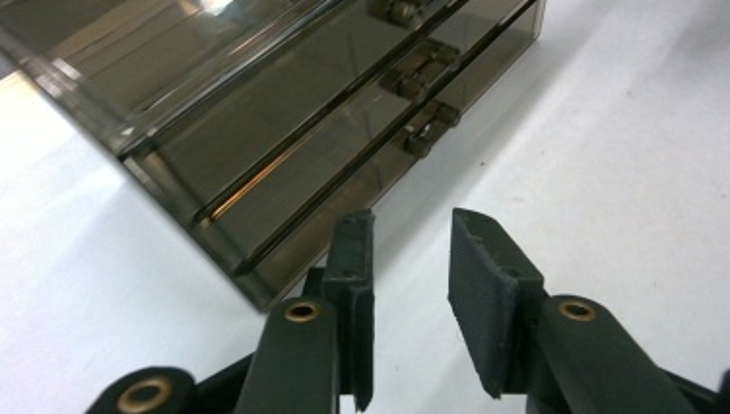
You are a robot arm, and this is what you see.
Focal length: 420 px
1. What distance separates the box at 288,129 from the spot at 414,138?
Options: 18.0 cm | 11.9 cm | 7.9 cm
7.9 cm
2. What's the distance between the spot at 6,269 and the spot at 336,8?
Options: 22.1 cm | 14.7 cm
22.1 cm
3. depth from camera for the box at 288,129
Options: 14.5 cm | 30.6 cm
14.5 cm
